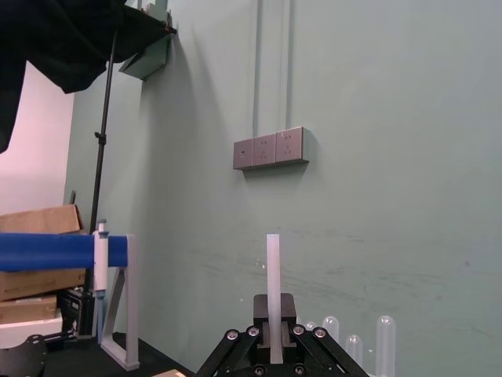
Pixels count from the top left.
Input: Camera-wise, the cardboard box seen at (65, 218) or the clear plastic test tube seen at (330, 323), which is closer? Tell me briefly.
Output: The nearer one is the clear plastic test tube.
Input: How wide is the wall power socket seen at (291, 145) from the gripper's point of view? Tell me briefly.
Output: It's about 3.5 inches across.
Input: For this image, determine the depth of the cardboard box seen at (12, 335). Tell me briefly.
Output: Close to 56.6 inches.
